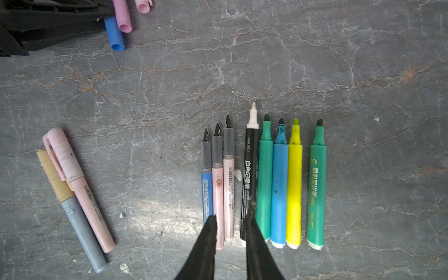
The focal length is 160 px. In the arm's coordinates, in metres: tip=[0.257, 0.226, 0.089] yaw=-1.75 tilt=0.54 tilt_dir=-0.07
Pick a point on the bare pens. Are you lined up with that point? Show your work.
Bare pens: at (278, 194)
Where the gripper would land: (232, 191)
Offset right in the picture ≈ 0.046 m
Offset up in the picture ≈ -0.001 m
Picture right, in the arm's axes = (cos(yaw), sin(yaw)) = (cos(-1.75), sin(-1.75)) = (-0.178, -0.984)
Picture up, in the arm's axes = (-sin(yaw), cos(yaw)) = (0.984, -0.178)
Move = offset right × picture right + offset up × picture up = 0.046 × (-0.178, -0.984) + (-0.001) × (0.984, -0.178) = (-0.009, -0.045) m
Goal = tip + move = (0.257, 0.226) + (-0.009, -0.045) = (0.248, 0.181) m
Distance to move = √((-0.009)² + (-0.045)²) = 0.046 m
Lined up (within 0.02 m)? 0.046 ≥ 0.02, so no
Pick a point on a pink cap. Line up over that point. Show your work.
Pink cap: at (63, 152)
Where the gripper would land: (232, 191)
Offset right in the picture ≈ -0.179 m
Offset up in the picture ≈ 0.039 m
Picture right, in the arm's axes = (cos(yaw), sin(yaw)) = (cos(-1.75), sin(-1.75)) = (-0.178, -0.984)
Picture up, in the arm's axes = (-sin(yaw), cos(yaw)) = (0.984, -0.178)
Move = offset right × picture right + offset up × picture up = -0.179 × (-0.178, -0.984) + 0.039 × (0.984, -0.178) = (0.070, 0.169) m
Goal = tip + move = (0.257, 0.226) + (0.070, 0.169) = (0.327, 0.395) m
Distance to move = √(0.070² + 0.169²) = 0.183 m
Already lined up (within 0.02 m)? 0.183 ≥ 0.02, so no
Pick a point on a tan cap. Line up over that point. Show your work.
Tan cap: at (49, 172)
Where the gripper would land: (232, 191)
Offset right in the picture ≈ -0.191 m
Offset up in the picture ≈ 0.019 m
Picture right, in the arm's axes = (cos(yaw), sin(yaw)) = (cos(-1.75), sin(-1.75)) = (-0.178, -0.984)
Picture up, in the arm's axes = (-sin(yaw), cos(yaw)) = (0.984, -0.178)
Move = offset right × picture right + offset up × picture up = -0.191 × (-0.178, -0.984) + 0.019 × (0.984, -0.178) = (0.053, 0.185) m
Goal = tip + move = (0.257, 0.226) + (0.053, 0.185) = (0.310, 0.411) m
Distance to move = √(0.053² + 0.185²) = 0.192 m
Already lined up (within 0.02 m)? 0.192 ≥ 0.02, so no
